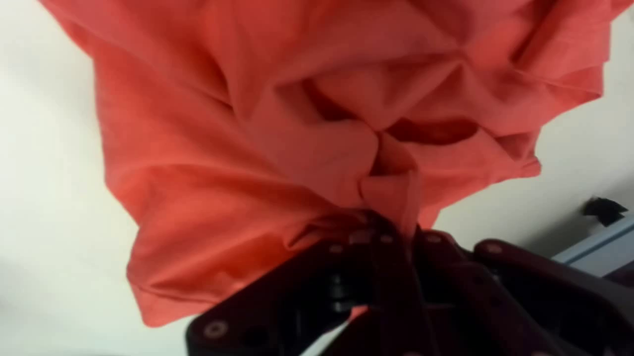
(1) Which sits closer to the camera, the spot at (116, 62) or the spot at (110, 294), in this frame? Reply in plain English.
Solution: The spot at (116, 62) is closest.
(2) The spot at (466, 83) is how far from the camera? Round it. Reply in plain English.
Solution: 15 cm from the camera.
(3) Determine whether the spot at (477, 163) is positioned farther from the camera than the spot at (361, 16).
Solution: yes
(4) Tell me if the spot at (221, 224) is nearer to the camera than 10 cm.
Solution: no
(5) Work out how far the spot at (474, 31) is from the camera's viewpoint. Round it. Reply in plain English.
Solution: That's 14 cm.
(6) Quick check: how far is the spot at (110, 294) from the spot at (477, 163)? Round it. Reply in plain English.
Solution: Best guess: 24 cm.
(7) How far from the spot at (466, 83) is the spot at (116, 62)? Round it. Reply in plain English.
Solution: 14 cm or so.
